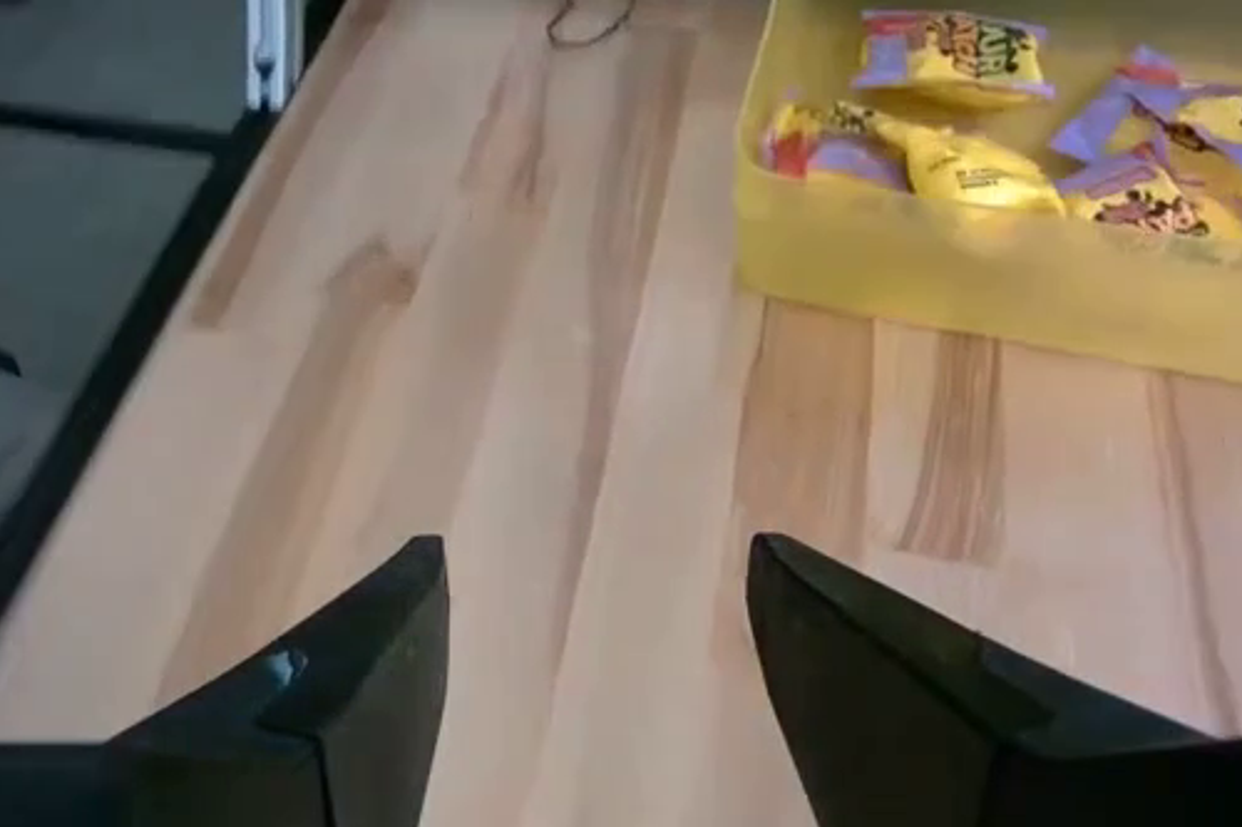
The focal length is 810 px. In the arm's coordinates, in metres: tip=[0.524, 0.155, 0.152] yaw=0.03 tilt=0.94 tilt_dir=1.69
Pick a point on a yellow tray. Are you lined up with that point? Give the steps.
Yellow tray: at (1186, 306)
Where the gripper would land if lowered vertically: (642, 784)
Offset right in the image ≈ 0.180 m
Offset up in the image ≈ 0.130 m
Image right, in the arm's axes = (cos(yaw), sin(yaw)) = (cos(0.03), sin(0.03)) = (1.000, 0.030)
Image up, in the arm's axes = (-sin(yaw), cos(yaw)) = (-0.030, 1.000)
Move = offset right · image right + offset up · image up = 0.180 · (1.000, 0.030) + 0.130 · (-0.030, 1.000) = (0.176, 0.135) m
Goal = tip + move = (0.524, 0.155) + (0.176, 0.135) = (0.700, 0.290) m
Distance to move = √(0.176² + 0.135²) = 0.222 m
Lined up (within 0.02 m)? 0.222 ≥ 0.02, so no
